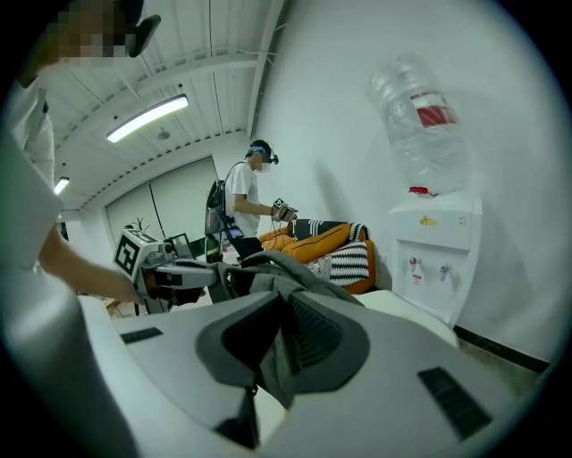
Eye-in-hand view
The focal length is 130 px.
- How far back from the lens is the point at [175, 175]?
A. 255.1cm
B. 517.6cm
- A. 255.1cm
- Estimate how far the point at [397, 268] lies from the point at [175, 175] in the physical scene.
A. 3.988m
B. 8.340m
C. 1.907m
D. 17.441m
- A. 3.988m
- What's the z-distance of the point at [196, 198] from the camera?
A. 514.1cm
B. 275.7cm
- B. 275.7cm
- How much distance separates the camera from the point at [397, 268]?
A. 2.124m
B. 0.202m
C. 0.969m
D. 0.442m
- D. 0.442m
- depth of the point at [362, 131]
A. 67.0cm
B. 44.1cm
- A. 67.0cm
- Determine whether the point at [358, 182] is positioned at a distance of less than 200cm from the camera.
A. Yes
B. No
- A. Yes
